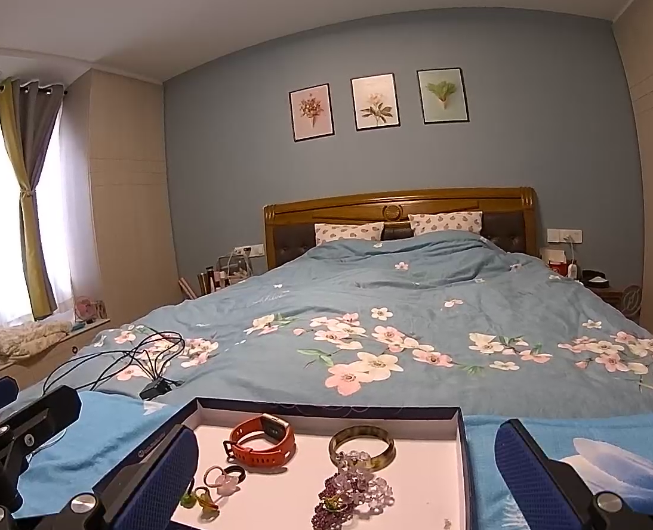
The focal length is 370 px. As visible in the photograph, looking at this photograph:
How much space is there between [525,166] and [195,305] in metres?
2.05

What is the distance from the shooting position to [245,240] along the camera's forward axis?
274.0 cm

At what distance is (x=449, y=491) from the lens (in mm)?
237

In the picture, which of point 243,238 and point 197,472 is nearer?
point 197,472

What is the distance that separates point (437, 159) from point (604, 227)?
1.21 meters

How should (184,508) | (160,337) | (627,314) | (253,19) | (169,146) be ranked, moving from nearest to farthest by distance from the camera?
(184,508), (160,337), (627,314), (253,19), (169,146)

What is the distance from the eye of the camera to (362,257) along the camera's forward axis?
2.00m

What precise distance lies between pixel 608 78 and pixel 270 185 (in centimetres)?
256.6

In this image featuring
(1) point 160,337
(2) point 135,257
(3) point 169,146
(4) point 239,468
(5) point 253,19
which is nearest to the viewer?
(4) point 239,468

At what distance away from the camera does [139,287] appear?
256.7 cm

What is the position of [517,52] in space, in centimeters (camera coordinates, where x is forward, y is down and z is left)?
(191.8, -149.7, -122.5)

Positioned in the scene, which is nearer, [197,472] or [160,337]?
[197,472]

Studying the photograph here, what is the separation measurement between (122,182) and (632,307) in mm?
3721

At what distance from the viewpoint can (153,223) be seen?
2.74 metres

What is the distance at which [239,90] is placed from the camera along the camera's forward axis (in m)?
2.59

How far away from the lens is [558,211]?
1999 millimetres

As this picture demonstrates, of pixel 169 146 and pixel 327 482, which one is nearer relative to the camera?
pixel 327 482

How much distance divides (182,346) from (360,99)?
1.99m

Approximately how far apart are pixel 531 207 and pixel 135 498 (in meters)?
2.37

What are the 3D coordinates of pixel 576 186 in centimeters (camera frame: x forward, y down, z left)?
(193.0, -57.9, -158.2)

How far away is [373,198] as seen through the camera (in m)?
2.33

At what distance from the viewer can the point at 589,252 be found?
6.414 ft

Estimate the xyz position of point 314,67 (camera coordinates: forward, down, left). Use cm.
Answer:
(238.2, -144.6, 9.8)
